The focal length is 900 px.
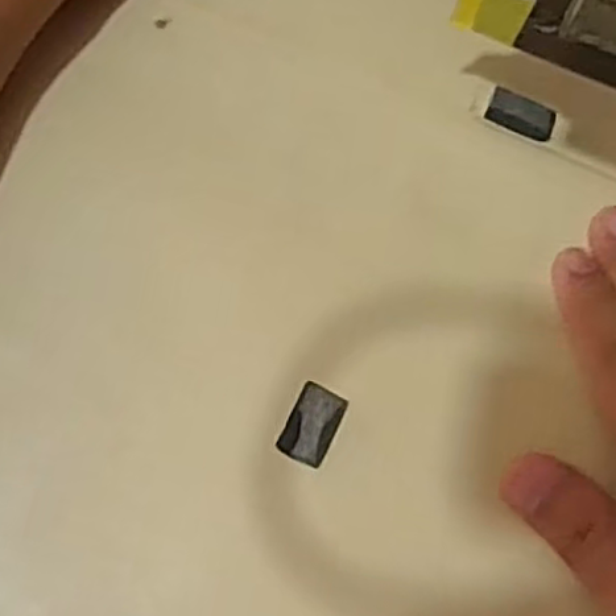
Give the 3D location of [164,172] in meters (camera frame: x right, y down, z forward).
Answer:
(-0.049, -0.046, 0.303)

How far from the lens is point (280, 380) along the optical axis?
0.28 m

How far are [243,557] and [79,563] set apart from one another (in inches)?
1.82

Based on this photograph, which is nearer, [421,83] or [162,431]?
[162,431]

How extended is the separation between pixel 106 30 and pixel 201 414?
143mm

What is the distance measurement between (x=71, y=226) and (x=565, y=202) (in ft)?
0.55

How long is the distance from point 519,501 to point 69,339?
0.14 m

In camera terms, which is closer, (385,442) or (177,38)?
(385,442)

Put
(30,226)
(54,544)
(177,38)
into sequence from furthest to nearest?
(177,38), (30,226), (54,544)

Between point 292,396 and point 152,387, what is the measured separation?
0.04 meters

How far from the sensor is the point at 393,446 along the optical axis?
0.28 meters

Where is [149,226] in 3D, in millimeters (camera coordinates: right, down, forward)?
(-53, -27, 295)

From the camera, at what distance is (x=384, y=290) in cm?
29.3

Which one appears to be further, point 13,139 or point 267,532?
point 13,139

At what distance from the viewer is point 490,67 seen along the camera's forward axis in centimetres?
32.7

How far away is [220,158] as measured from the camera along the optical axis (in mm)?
306

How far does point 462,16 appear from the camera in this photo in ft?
0.90

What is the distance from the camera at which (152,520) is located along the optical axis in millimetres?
264

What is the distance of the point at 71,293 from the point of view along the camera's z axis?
0.28 metres

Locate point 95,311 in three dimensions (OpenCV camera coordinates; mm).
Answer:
(-67, 1, 283)

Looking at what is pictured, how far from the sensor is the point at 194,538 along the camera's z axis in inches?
10.36

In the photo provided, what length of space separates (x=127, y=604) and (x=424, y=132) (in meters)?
0.18

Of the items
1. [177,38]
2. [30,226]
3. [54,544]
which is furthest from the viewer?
[177,38]
